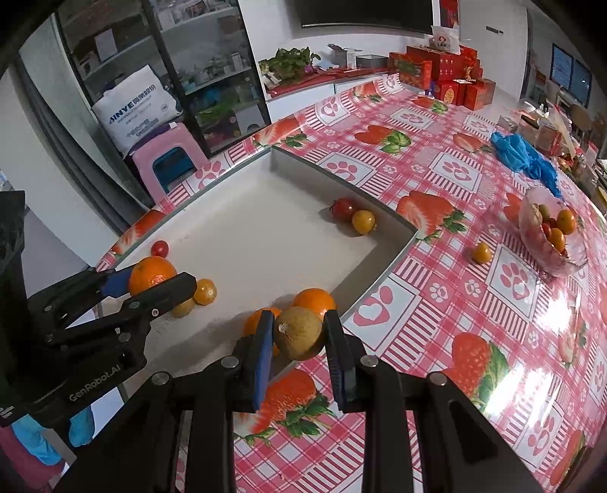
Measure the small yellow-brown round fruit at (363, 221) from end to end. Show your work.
Actual span ~ 2.2 cm
Endpoints: (354, 228), (373, 214)
Span in pixels = sqrt((373 - 354)**2 + (228 - 214)**2) = 24 px
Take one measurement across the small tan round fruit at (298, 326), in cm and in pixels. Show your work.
Actual span ~ 2.5 cm
Endpoints: (298, 306), (298, 360)
Span in pixels = 360 - 306 = 54 px
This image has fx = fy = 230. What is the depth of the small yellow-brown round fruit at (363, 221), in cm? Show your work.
Depth = focal length * actual span / span in pixels = 230 * 2.2 / 24 = 21.1 cm
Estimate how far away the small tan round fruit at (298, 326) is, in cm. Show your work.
Depth = focal length * actual span / span in pixels = 230 * 2.5 / 54 = 10.6 cm
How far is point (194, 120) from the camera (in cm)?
109.0
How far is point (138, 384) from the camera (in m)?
0.170
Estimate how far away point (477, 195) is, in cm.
23.4
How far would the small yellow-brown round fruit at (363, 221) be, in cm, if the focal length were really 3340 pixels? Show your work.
Depth = focal length * actual span / span in pixels = 3340 * 2.2 / 24 = 306.2 cm
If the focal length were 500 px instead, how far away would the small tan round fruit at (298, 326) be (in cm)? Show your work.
Depth = focal length * actual span / span in pixels = 500 * 2.5 / 54 = 23.1 cm
